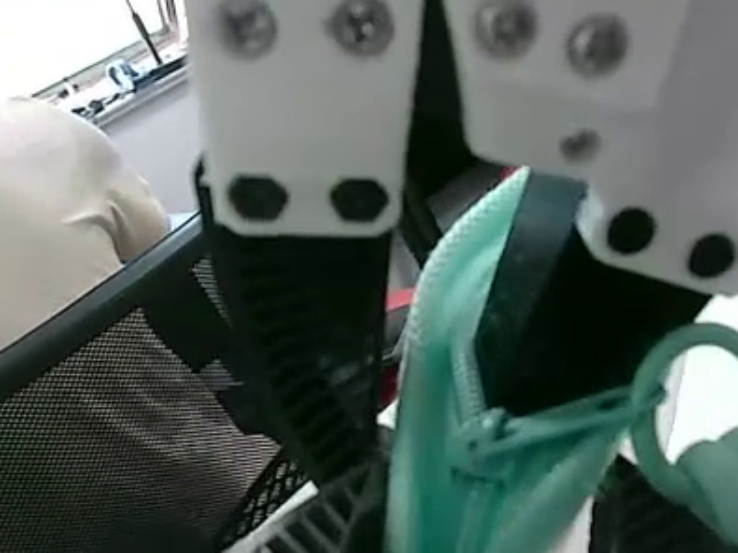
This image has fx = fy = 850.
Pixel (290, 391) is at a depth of 4.9 in.
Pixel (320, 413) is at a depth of 5.0 in.
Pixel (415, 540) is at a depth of 4.4 in.
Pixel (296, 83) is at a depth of 3.7 in.
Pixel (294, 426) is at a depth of 5.0 in.
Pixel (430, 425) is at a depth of 4.3 in.
